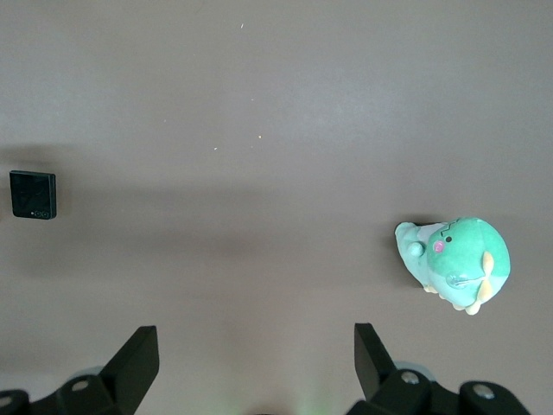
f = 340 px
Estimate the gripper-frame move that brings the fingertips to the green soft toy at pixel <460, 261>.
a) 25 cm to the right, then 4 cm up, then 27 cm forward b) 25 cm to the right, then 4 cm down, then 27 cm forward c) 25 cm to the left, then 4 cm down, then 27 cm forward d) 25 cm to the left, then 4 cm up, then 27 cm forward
b

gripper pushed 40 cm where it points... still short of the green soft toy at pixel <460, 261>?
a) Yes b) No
b

